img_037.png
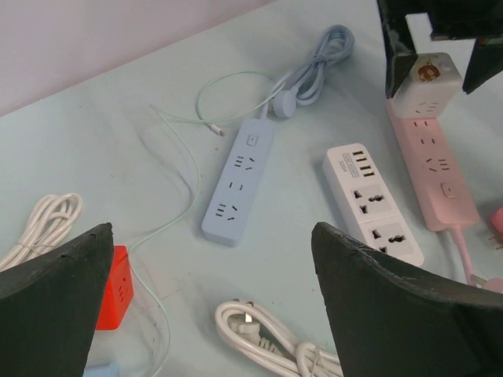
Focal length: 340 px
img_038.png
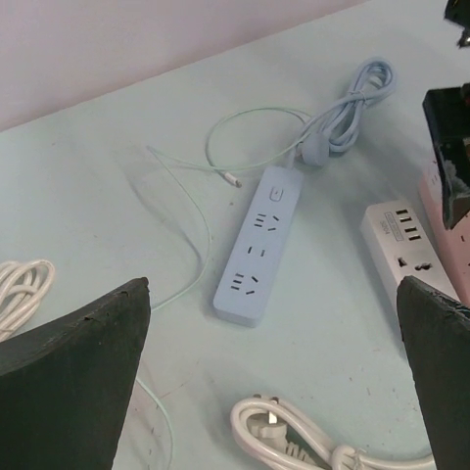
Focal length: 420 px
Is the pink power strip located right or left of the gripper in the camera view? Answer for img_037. right
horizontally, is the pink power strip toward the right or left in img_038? right
